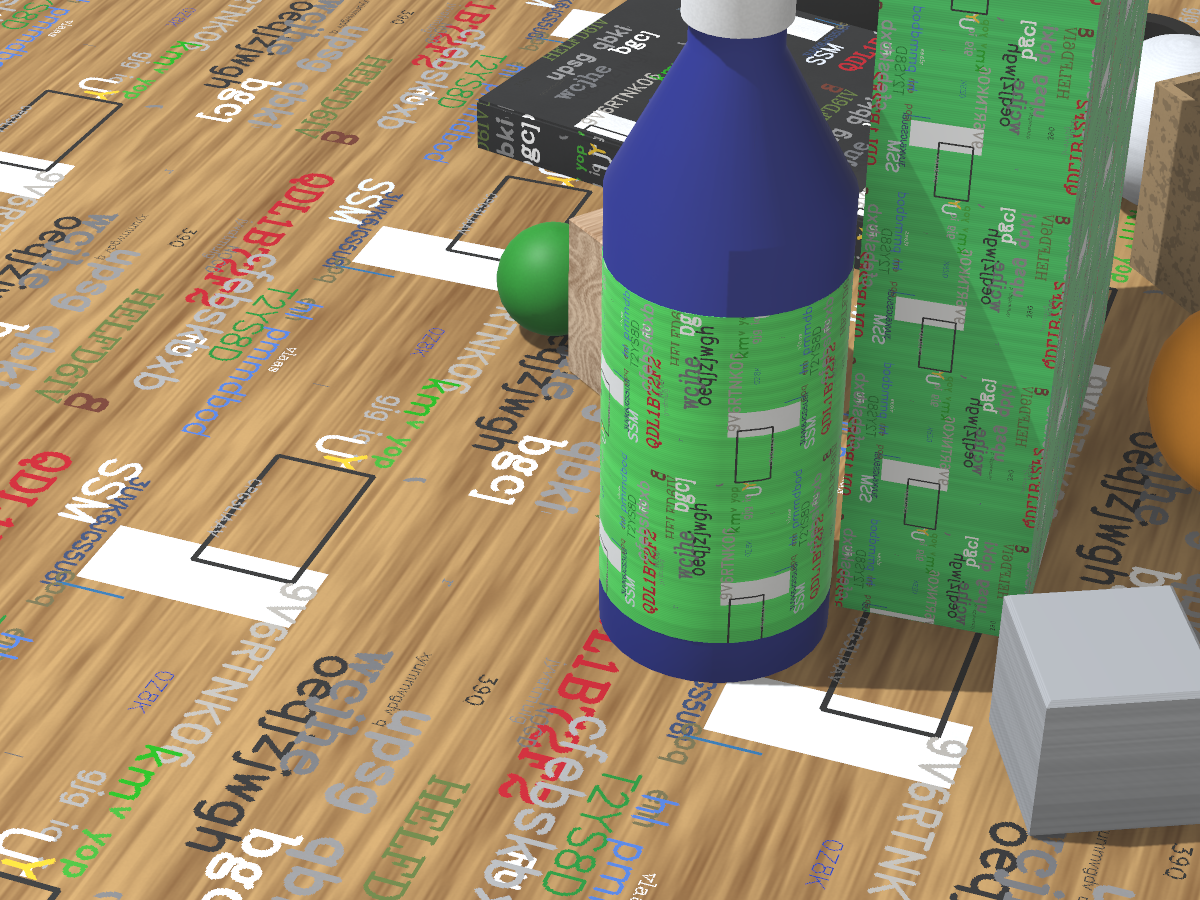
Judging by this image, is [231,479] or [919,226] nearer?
[919,226]

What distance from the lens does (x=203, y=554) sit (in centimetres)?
81.9

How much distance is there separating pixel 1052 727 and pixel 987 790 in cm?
4.6

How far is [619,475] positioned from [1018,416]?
0.374 ft

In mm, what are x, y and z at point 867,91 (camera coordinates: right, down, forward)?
(106, -142, 1037)

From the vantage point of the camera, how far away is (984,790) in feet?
2.402

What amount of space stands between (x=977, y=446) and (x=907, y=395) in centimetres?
2.5

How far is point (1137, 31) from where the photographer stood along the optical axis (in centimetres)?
83.2

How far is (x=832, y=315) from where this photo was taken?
28.11 inches

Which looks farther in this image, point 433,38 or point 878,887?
point 433,38

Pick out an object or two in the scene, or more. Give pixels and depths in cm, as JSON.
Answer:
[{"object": "bottle", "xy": [724, 357], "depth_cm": 70.5}, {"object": "ball", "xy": [537, 278], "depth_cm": 90.0}]

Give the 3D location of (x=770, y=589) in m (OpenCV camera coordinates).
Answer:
(0.049, 0.040, 0.754)

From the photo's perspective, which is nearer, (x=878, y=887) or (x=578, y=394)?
(x=878, y=887)

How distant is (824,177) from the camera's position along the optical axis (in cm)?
69.5

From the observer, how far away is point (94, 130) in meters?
1.050

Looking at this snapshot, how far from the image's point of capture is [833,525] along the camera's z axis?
76.8 centimetres

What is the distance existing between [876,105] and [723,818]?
19.8cm

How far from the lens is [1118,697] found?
69.1 centimetres
